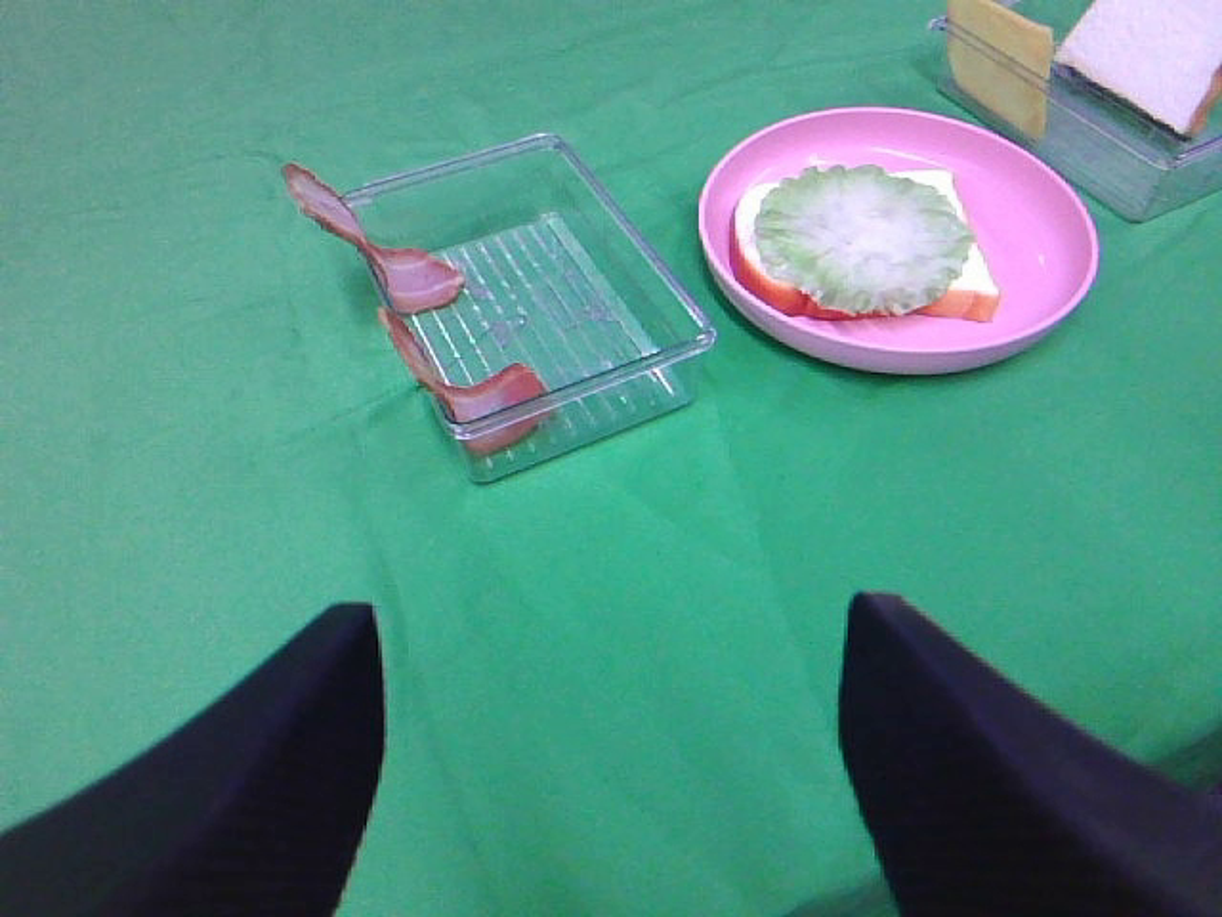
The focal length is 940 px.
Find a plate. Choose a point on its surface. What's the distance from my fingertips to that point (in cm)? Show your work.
Where the fingertips would meet: pixel (607, 664), depth: about 12.1 cm
Plate: pixel (1037, 237), depth: about 53.2 cm
Forward = object depth - fingertip depth = 53.2 - 12.1 = 41.1 cm
Right of the fingertips: about 24.1 cm
Down from the fingertips: about -13.2 cm
Distance = sqrt(forward^2 + right^2 + down^2) = sqrt(41.1^2 + 24.1^2 + (-13.2)^2) = 49.4 cm
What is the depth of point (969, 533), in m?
0.420
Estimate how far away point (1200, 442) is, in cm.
45.1
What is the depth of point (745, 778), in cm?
35.3
